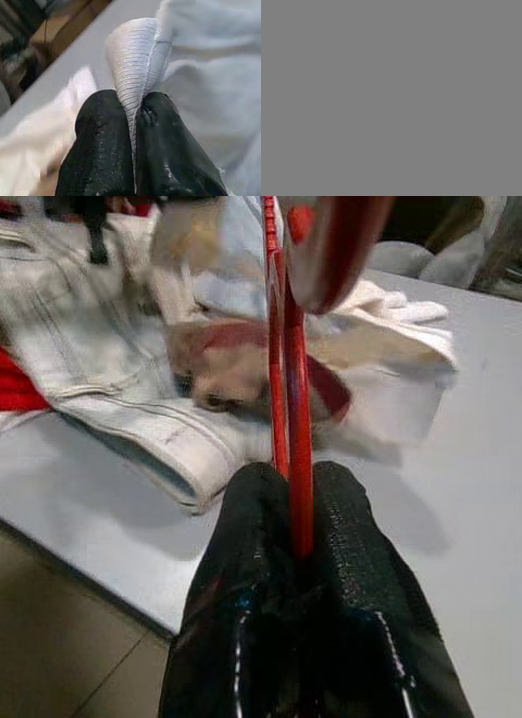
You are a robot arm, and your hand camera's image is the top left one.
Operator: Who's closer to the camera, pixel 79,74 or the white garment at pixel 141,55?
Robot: the white garment at pixel 141,55
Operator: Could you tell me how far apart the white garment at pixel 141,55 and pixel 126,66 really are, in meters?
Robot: 0.005 meters
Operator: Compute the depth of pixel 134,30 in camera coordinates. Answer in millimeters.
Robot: 94 millimeters
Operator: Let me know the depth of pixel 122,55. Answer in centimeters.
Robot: 9.0 centimeters
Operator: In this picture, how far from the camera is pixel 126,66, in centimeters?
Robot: 8.7 centimeters
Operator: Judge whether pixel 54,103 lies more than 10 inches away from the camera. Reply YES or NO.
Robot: YES
